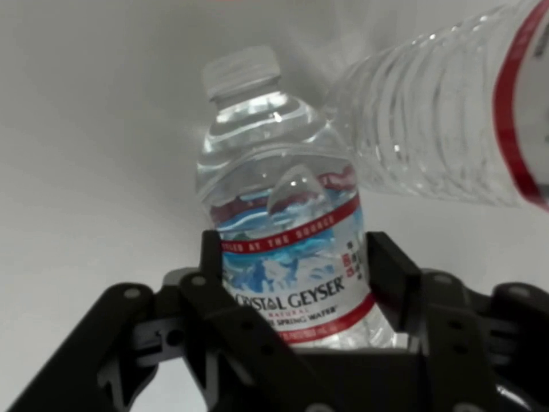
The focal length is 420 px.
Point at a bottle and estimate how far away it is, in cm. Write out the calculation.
Pixel: (426, 120)
Edges: (453, 26), (453, 200)
Apparent size = 200 - 26 = 174 px
Physical size: about 5.6 cm
Depth = focal length * physical size / apparent size = 420 * 5.6 / 174 = 13.5 cm
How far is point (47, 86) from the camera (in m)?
0.17
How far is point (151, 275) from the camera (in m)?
0.19
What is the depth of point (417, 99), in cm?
13.6
